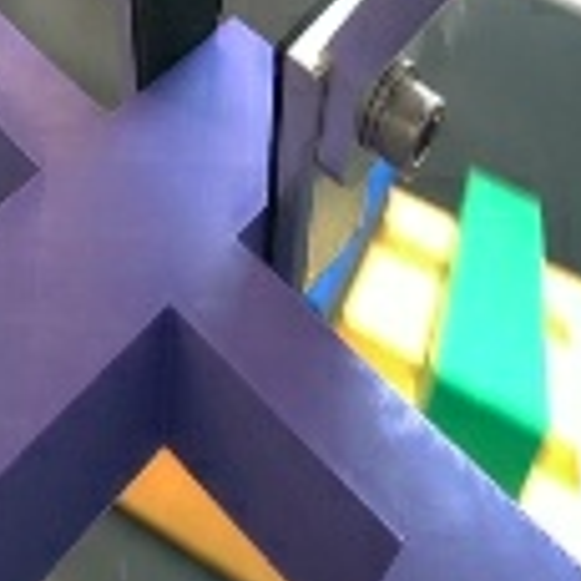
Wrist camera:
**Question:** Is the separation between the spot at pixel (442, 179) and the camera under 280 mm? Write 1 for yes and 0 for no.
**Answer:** 0

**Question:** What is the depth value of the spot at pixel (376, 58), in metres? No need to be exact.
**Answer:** 0.11 m

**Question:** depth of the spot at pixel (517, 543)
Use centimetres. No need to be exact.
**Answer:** 11 cm

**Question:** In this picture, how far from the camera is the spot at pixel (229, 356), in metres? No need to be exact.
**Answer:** 0.11 m

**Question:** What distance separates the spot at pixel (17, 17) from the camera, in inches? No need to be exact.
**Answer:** 22 in

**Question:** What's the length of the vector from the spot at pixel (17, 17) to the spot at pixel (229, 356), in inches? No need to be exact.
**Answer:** 20 in

